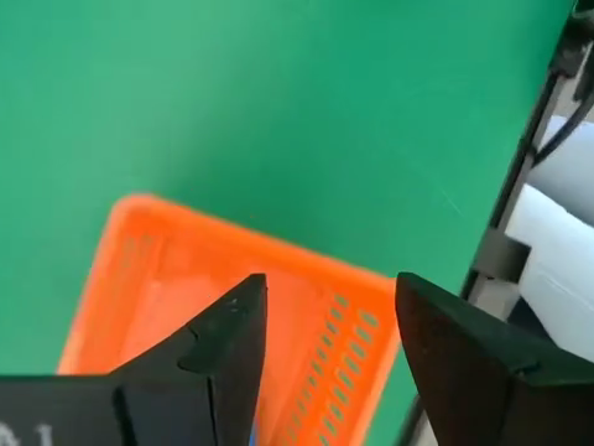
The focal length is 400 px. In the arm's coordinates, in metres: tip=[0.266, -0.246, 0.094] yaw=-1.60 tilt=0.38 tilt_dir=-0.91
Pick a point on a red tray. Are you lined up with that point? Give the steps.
Red tray: at (172, 297)
Spot straight below the gripper: (253, 242)
Error right in the picture ~ -0.041 m
Error up in the picture ~ -0.026 m
Picture right, in the arm's axes = (cos(yaw), sin(yaw)) = (cos(-1.60), sin(-1.60)) = (-0.029, -1.000)
Picture up, in the arm's axes = (-sin(yaw), cos(yaw)) = (1.000, -0.029)
Move = error right * picture right + error up * picture up = -0.041 * (-0.029, -1.000) + (-0.026) * (1.000, -0.029) = (-0.025, 0.042) m
Target = tip + move = (0.266, -0.246) + (-0.025, 0.042) = (0.241, -0.204) m
Distance to move = sqrt((-0.025)**2 + 0.042**2) = 0.049 m
Lined up (within 0.02 m)? 0.049 >= 0.02, so no
